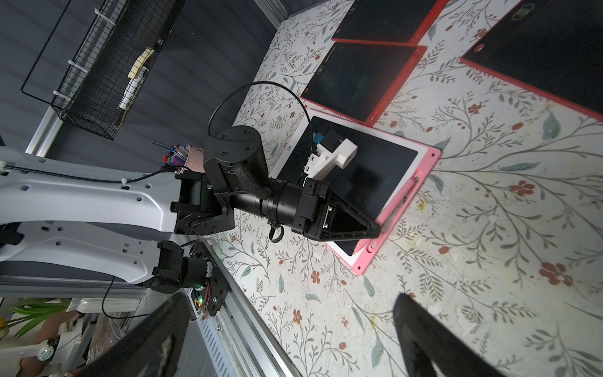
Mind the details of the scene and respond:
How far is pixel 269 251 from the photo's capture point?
1.351ft

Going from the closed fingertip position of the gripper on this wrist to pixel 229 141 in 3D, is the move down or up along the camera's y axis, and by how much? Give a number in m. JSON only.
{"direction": "up", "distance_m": 0.097}

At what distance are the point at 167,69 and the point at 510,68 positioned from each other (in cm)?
73.5

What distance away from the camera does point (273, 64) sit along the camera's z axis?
26.13 inches

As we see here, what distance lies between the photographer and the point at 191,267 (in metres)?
0.48

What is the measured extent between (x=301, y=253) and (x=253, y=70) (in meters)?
0.65

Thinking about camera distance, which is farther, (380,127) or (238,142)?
(380,127)

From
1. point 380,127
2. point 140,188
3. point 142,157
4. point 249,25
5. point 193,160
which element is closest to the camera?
point 140,188

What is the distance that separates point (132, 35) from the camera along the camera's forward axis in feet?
1.71

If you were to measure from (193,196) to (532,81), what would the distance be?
1.362 feet

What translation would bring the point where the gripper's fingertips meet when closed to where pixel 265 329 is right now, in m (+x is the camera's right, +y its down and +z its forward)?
(-0.045, 0.179, 0.265)

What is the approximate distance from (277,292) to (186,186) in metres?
0.22

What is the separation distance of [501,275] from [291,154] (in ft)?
1.17

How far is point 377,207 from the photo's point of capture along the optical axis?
301 millimetres

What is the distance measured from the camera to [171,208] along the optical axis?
10.14 inches

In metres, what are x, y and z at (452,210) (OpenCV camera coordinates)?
(0.187, 0.027, 0.246)

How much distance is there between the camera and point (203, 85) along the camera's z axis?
673 millimetres

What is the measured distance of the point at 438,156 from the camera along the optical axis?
27.2 cm

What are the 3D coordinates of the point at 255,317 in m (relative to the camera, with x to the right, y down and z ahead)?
(-0.067, 0.224, 0.382)

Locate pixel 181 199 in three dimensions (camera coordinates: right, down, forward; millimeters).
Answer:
(-141, 17, 270)

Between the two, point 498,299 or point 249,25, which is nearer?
point 498,299

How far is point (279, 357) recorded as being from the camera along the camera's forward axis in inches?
12.73

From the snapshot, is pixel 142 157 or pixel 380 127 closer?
pixel 380 127

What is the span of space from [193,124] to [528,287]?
2.552ft

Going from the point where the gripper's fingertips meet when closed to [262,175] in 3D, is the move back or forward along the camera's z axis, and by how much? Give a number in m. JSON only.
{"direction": "forward", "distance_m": 0.154}

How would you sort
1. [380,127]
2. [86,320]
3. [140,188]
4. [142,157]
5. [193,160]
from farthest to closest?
1. [86,320]
2. [142,157]
3. [193,160]
4. [380,127]
5. [140,188]

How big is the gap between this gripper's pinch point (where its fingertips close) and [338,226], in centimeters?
18.0
